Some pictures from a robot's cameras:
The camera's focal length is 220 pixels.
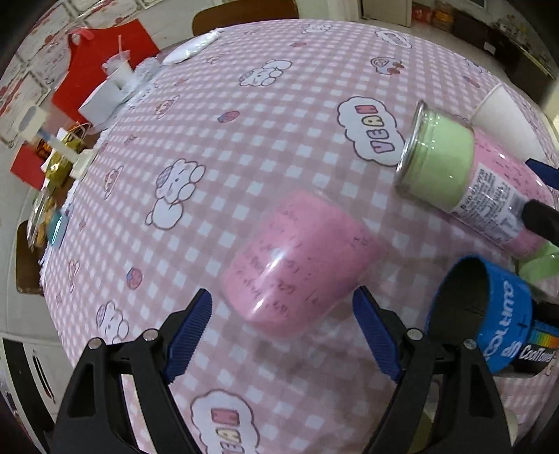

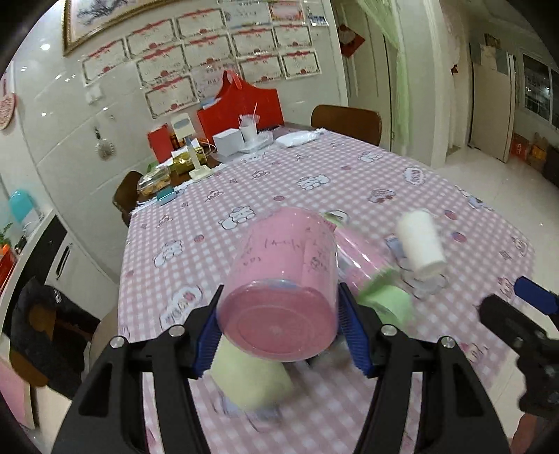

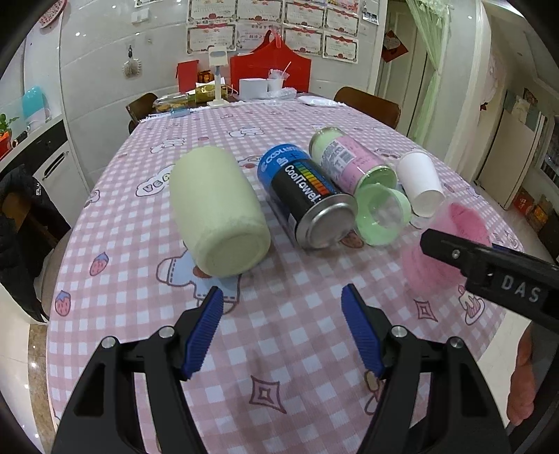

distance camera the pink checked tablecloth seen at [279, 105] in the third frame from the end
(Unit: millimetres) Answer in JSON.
{"answer_mm": 203}

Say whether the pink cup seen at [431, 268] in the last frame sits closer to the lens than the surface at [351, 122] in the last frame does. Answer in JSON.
{"answer": true}

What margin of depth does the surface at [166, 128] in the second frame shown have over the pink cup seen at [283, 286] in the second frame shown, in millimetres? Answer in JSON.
{"answer_mm": 755}

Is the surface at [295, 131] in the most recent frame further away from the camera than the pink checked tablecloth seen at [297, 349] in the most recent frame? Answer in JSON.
{"answer": true}

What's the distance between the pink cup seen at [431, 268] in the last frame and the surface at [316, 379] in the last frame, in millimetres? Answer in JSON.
{"answer_mm": 113}

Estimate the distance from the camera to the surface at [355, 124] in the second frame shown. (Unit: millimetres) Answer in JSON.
{"answer_mm": 801}

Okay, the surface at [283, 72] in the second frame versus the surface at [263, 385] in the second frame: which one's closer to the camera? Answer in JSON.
{"answer": "surface at [263, 385] in the second frame"}

